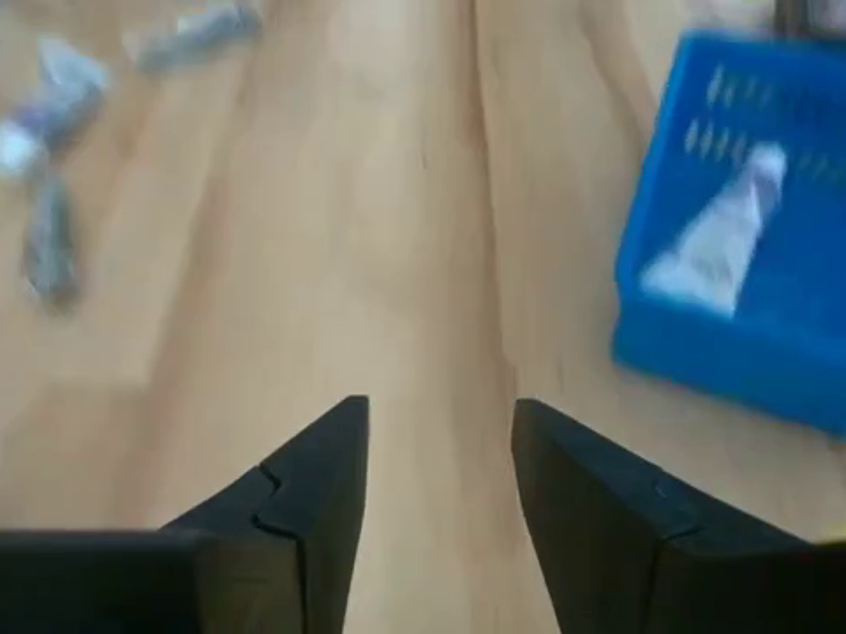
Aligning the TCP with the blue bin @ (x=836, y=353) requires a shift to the right.
